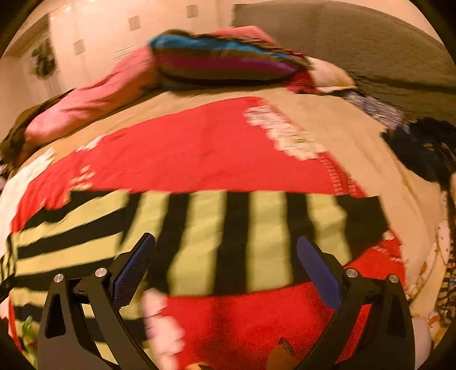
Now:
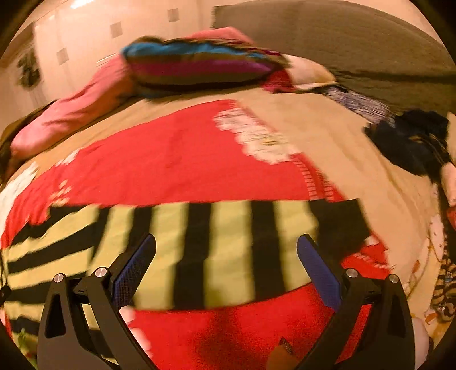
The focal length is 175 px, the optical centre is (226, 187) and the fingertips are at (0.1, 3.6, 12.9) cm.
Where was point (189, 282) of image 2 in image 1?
[230, 267]
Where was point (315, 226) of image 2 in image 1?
[344, 216]
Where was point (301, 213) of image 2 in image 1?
[329, 206]
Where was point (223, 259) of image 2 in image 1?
[263, 246]
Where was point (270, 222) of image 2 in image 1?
[304, 213]
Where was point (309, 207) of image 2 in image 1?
[337, 200]
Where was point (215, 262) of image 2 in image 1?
[255, 248]
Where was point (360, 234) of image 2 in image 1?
[380, 228]
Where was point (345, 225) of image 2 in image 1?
[368, 219]
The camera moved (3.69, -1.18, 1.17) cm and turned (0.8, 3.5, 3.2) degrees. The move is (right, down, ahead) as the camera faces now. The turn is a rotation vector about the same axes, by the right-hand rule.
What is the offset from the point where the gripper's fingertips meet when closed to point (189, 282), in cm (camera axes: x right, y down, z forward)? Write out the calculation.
In image 1: (230, 267)
Lens distortion: too large to triangulate
Estimated depth ≈ 16.0 cm
Right of the camera ≈ -3.8 cm
Down from the camera ≈ 10.0 cm
Offset = (right, down, depth) - fingertips = (-3.8, 10.0, 16.0) - (0.1, 3.6, 12.9) = (-3.9, 6.4, 3.1) cm
Between the fingers? no
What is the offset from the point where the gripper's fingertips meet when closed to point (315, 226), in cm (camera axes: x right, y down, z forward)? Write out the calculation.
In image 1: (344, 216)
Lens distortion: too large to triangulate
Estimated depth ≈ 19.2 cm
Right of the camera ≈ 10.9 cm
Down from the camera ≈ 4.8 cm
Offset = (right, down, depth) - fingertips = (10.9, 4.8, 19.2) - (0.1, 3.6, 12.9) = (10.8, 1.2, 6.3) cm
Between the fingers? no
